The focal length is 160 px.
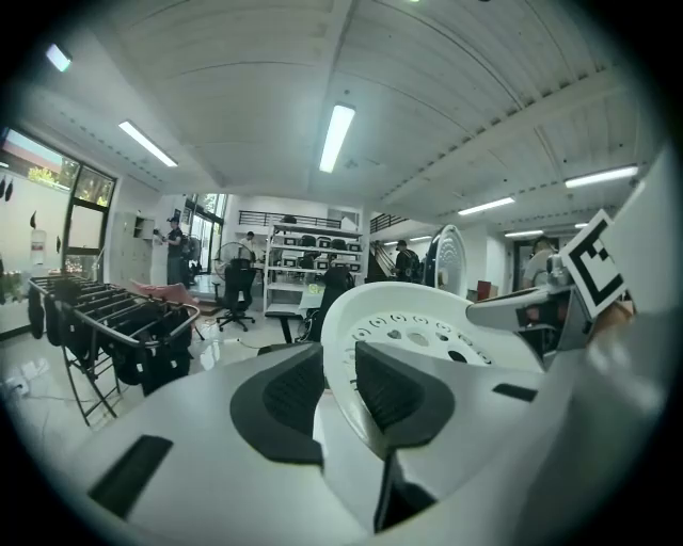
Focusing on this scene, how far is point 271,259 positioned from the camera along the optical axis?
10.158 ft

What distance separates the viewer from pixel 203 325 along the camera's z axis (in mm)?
2017

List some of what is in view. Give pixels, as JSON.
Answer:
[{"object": "tray", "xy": [427, 331]}]

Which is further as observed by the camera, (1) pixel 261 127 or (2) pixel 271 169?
(2) pixel 271 169

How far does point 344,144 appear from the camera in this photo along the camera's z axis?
198.4cm

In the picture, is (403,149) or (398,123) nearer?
(398,123)

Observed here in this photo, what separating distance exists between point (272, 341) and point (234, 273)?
1.126 m

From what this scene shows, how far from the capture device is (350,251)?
10.997ft

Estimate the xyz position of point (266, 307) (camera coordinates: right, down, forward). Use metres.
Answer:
(-1.369, 0.756, 2.820)

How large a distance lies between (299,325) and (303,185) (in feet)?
8.924

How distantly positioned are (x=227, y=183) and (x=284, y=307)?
2.973 metres

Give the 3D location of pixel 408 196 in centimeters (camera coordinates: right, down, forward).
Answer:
(162.0, -166.8, 343.6)

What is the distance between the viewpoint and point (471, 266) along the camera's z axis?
423.5 cm

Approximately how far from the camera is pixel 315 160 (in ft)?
7.657

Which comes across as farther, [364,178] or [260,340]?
[364,178]

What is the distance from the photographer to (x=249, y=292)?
2338 mm

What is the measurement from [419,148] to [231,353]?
3706mm

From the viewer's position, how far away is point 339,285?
41.61 inches
